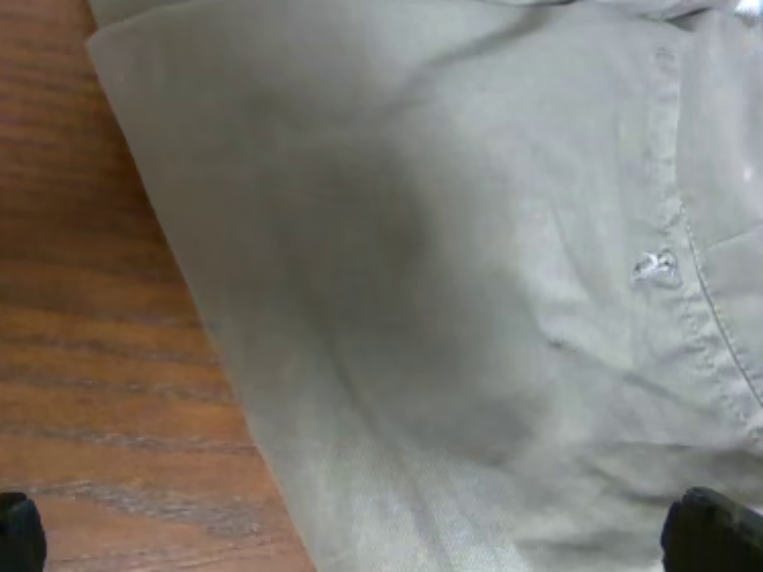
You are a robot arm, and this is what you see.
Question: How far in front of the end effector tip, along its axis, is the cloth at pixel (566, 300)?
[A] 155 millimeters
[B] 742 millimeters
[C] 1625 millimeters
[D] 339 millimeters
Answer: A

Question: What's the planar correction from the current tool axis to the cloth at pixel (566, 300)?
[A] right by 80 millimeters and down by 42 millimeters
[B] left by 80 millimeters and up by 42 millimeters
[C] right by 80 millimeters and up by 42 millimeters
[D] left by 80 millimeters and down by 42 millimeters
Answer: A

